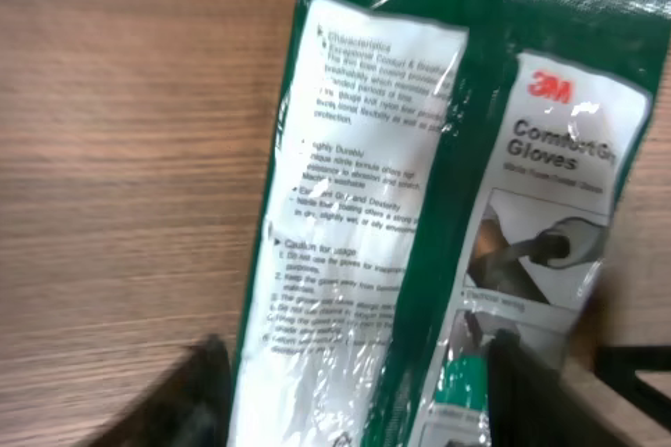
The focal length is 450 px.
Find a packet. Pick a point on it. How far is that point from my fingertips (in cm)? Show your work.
Where the fingertips would meet: at (366, 357), depth ~ 9.5 cm
Packet: at (475, 63), depth ~ 15.4 cm
Ahead = object depth - fingertip depth = 15.4 - 9.5 = 5.9 cm
Right of the fingertips ~ 3.7 cm
Down from the fingertips ~ -8.0 cm
Straight-line distance = sqrt(ahead**2 + right**2 + down**2) = sqrt(5.9**2 + 3.7**2 + (-8.0)**2) = 10.6 cm
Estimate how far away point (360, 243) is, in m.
0.155
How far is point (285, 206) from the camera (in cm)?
15.1
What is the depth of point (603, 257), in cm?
19.0
